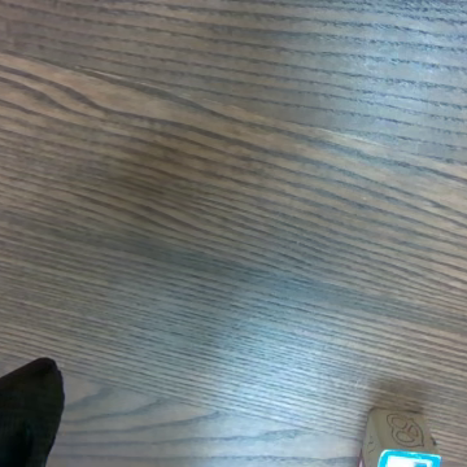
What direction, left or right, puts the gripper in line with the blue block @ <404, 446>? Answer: right
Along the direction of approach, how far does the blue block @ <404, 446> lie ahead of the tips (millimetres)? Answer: 72
